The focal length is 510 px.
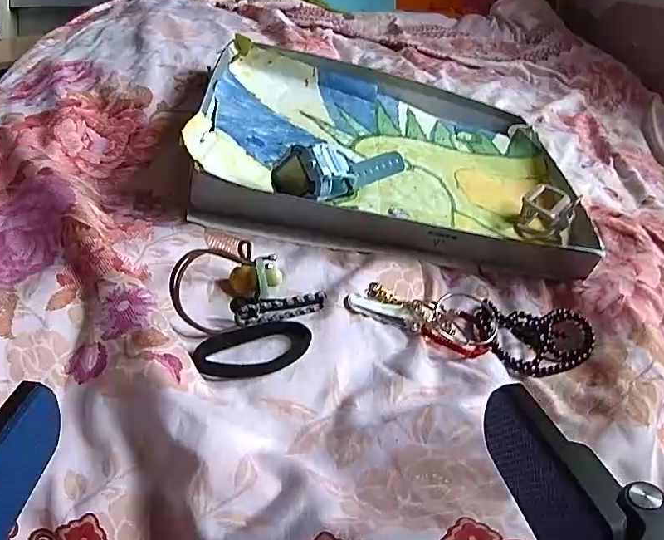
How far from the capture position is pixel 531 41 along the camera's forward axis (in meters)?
1.434

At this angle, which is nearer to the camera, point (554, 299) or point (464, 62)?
point (554, 299)

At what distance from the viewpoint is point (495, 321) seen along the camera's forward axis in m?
0.345

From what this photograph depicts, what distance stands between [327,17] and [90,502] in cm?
136.0

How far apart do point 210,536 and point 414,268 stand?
0.240 meters

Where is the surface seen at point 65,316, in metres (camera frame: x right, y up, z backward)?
(-0.132, -0.025, -0.230)

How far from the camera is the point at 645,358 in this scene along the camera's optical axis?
0.959 ft

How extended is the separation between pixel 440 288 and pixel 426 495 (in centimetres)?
19.6

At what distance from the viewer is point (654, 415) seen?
0.246 metres

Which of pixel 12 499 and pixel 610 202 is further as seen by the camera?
pixel 610 202

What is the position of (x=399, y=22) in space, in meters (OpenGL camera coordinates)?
(0.217, 0.728, -1.390)

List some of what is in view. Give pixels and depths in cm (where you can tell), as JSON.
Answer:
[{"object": "shallow grey box", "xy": [389, 242], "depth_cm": 36.6}, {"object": "dark bead string", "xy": [543, 337]}, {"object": "charm", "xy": [243, 282], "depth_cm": 29.3}, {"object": "bedspread", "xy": [281, 495], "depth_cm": 17.7}, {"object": "blue watch", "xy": [323, 171], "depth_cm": 32.6}, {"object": "black hair band", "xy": [252, 351]}]

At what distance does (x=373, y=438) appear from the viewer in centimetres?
23.1

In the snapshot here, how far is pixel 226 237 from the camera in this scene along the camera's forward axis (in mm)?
325

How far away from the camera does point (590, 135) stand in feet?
2.772

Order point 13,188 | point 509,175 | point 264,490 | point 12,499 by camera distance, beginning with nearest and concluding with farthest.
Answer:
point 12,499, point 264,490, point 13,188, point 509,175

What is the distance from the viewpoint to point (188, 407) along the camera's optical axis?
0.204 m

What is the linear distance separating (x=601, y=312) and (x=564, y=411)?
0.390ft
